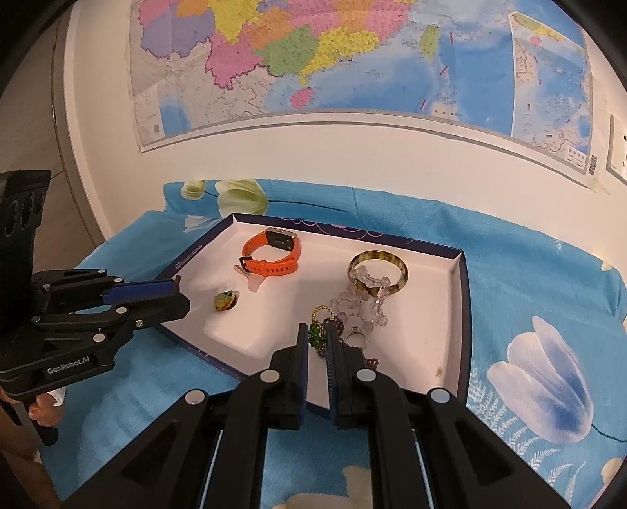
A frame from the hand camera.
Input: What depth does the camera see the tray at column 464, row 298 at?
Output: It's about 7 inches away.
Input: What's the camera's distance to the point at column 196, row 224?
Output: 15 inches, roughly.
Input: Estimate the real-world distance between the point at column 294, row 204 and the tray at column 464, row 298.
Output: Around 11 inches, point to point.
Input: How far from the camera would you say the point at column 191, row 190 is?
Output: 17 inches or so.
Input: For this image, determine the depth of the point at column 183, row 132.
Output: 15 inches from the camera.
